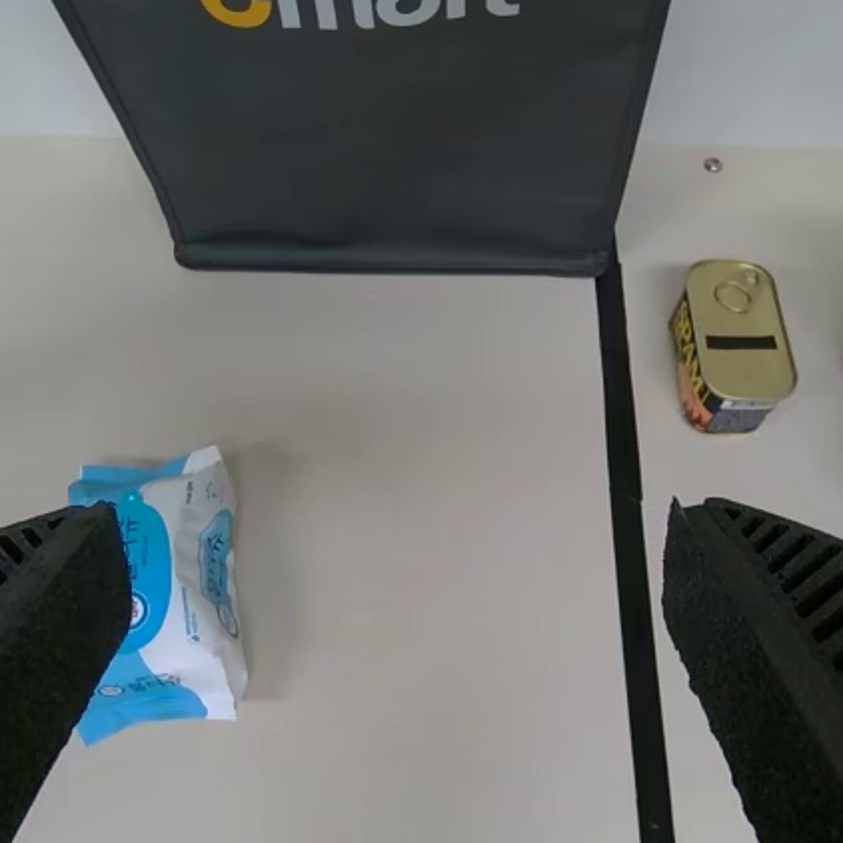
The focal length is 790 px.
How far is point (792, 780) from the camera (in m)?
0.075
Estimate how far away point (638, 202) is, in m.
0.571
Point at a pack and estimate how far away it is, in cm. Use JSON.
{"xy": [172, 594], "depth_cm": 38.4}
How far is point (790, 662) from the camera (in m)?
0.079
